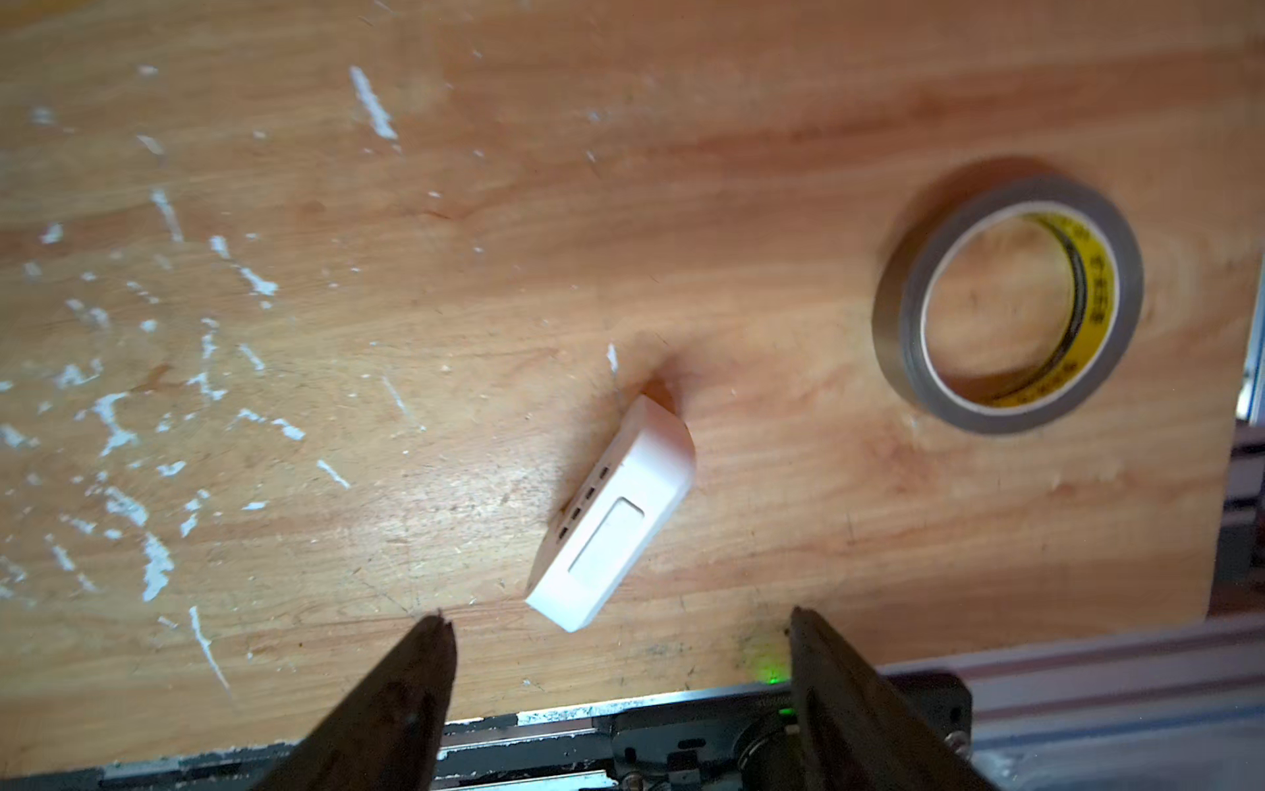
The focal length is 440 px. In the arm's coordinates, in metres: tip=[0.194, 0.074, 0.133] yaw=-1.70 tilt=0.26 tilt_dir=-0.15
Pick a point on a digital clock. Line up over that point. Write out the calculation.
Digital clock: pixel (617, 505)
Going straight down, the gripper lands at: (621, 490)
Gap right in the image ≈ -0.001 m
Gap up in the image ≈ -0.006 m
Image right, in the arm's axes = (cos(yaw), sin(yaw)) = (cos(-1.70), sin(-1.70)) = (-0.129, -0.992)
Image up, in the arm's axes = (-sin(yaw), cos(yaw)) = (0.992, -0.129)
Move = gap right · image right + gap up · image up = -0.001 · (-0.129, -0.992) + (-0.006) · (0.992, -0.129) = (-0.006, 0.002) m
Target = tip + move = (0.194, 0.074) + (-0.006, 0.002) = (0.188, 0.076) m
Distance to move = √((-0.006)² + 0.002²) = 0.006 m
Lined up to begin with (within 0.02 m)? 0.006 < 0.02, so yes
